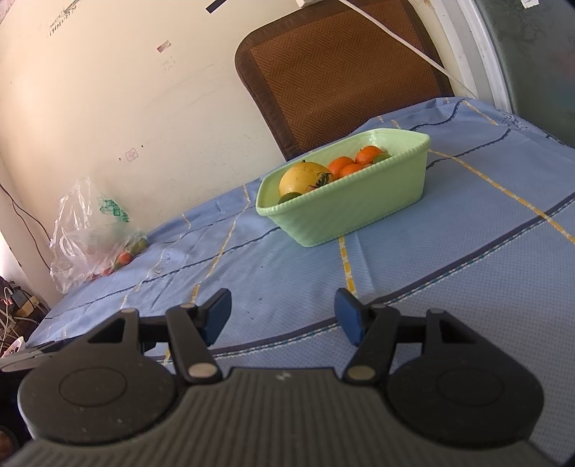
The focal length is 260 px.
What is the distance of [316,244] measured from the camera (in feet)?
0.80

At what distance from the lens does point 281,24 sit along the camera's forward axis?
0.39 metres

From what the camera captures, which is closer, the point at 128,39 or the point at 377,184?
the point at 377,184

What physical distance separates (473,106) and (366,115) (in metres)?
0.21

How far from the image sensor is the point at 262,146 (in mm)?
532

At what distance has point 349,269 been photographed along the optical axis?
19.5 cm

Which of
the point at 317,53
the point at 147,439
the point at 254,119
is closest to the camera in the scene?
the point at 147,439

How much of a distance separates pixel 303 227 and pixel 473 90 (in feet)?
1.67

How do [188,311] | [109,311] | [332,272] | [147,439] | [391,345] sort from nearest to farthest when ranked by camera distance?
[147,439] < [391,345] < [188,311] < [332,272] < [109,311]

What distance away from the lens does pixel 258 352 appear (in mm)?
164

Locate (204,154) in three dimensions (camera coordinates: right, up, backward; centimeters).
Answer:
(-16.5, 16.4, -54.8)

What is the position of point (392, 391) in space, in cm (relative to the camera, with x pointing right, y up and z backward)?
(2.4, -3.5, -4.7)

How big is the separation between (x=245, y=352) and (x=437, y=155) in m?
0.31

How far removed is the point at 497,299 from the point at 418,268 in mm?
61

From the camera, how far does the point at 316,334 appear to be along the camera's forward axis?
157mm

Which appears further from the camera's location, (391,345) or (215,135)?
(215,135)

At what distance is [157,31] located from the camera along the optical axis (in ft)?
1.37

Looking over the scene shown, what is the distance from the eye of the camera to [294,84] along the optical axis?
0.45 m

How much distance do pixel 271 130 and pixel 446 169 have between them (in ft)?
1.14

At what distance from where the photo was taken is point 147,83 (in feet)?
1.56

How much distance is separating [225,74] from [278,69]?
0.364ft

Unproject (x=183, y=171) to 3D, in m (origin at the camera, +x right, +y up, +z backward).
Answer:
(-0.219, 0.133, -0.570)

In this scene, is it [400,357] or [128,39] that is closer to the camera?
[400,357]
